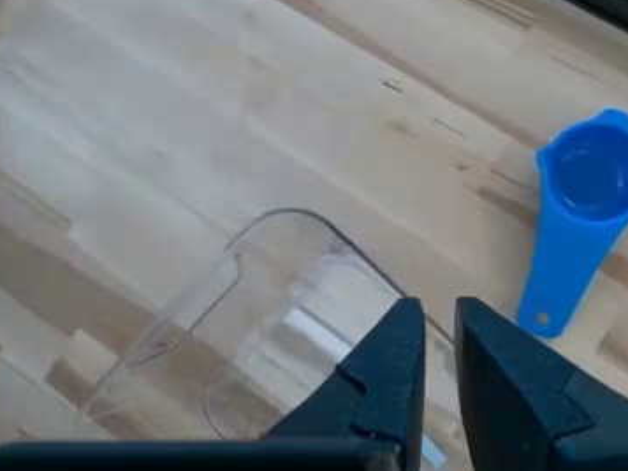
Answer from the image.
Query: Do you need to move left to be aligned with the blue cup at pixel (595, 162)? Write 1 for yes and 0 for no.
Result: 0
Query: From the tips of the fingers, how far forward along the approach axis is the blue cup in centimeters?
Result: 23.3 cm.
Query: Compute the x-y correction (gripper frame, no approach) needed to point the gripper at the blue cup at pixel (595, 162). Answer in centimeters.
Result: Right: 11.1 cm, down: 2.9 cm.
